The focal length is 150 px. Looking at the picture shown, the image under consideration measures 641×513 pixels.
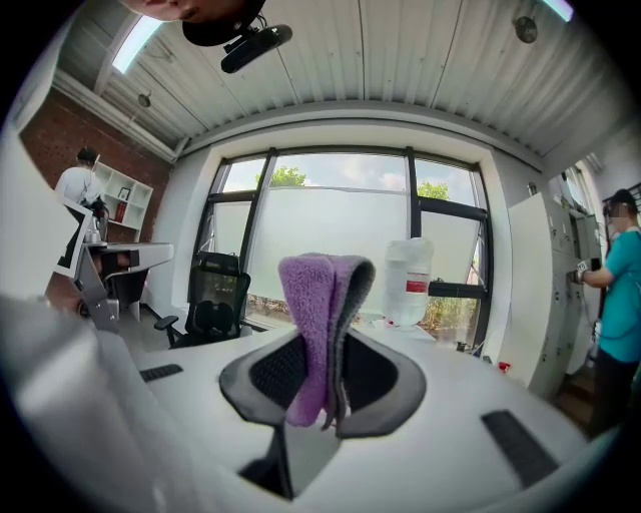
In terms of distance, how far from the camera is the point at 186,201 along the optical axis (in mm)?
1541

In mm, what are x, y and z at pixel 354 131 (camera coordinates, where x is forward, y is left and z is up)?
(1322, -313, 1264)

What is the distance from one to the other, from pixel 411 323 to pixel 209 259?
4.926 feet

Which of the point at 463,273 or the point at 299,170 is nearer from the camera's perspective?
the point at 463,273

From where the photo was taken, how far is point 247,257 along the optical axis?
1571 millimetres

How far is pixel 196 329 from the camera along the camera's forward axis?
91.0cm

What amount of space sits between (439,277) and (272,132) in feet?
7.701

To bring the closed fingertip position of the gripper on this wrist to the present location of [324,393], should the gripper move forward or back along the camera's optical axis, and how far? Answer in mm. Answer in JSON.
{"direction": "back", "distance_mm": 21}

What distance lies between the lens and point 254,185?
1.753 m

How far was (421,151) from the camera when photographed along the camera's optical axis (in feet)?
4.416

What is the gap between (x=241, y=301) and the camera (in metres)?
1.139

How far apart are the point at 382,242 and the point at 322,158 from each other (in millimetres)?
1204

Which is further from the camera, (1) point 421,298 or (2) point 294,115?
(2) point 294,115

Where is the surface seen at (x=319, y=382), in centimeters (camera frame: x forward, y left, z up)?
(8.6, 0.3, -9.1)

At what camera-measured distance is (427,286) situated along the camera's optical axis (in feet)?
2.146

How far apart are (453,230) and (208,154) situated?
3.169m

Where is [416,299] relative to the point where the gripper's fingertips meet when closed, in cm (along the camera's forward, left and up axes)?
(54.0, -45.0, -17.2)

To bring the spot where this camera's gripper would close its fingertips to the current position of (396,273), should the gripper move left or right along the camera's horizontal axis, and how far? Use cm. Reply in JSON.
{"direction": "right", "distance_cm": 36.8}

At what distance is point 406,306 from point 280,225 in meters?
1.386

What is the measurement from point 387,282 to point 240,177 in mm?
2216

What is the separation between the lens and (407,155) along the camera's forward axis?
4.418 ft

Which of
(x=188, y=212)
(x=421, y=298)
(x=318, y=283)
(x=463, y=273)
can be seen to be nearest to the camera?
(x=318, y=283)

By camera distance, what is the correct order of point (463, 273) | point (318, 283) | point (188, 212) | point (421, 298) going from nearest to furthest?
point (318, 283) < point (421, 298) < point (463, 273) < point (188, 212)

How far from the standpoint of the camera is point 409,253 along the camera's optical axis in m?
0.682

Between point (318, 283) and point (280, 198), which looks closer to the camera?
point (318, 283)

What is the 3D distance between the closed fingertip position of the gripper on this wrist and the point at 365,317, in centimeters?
134.9

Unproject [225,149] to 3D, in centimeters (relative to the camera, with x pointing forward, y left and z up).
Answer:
(169.8, 141.1, 147.6)
